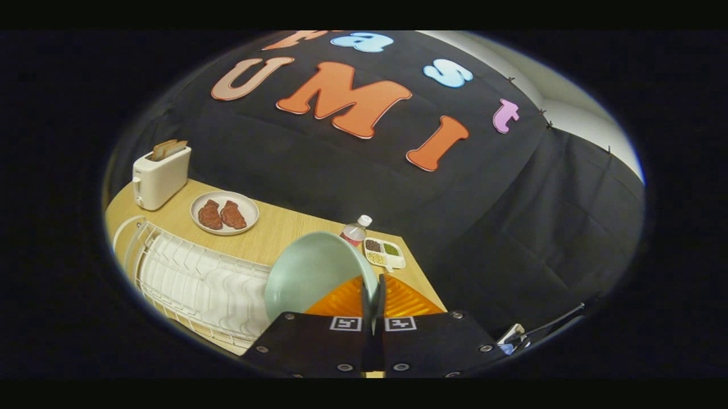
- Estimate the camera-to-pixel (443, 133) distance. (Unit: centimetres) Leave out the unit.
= 59.5
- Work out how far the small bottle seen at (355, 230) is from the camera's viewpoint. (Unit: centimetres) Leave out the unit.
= 44.4
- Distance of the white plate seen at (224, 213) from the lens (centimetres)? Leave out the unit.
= 39.3
